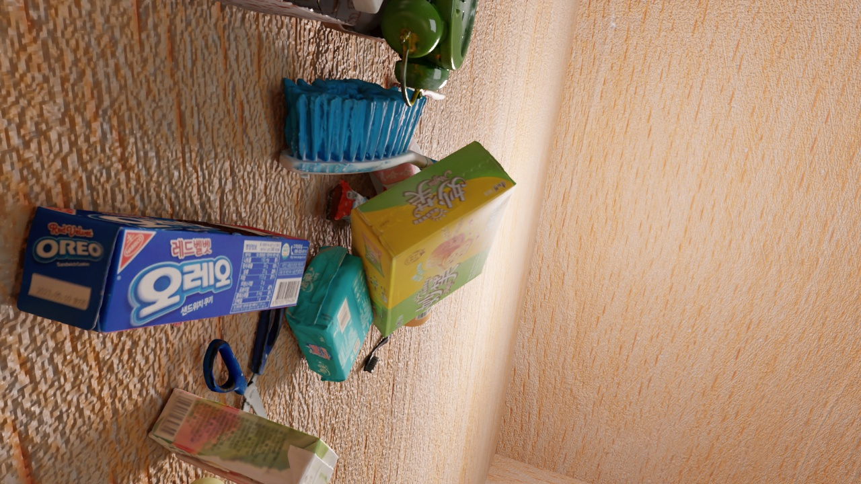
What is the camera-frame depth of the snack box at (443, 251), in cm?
68.0
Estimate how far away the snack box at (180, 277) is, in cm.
39.5
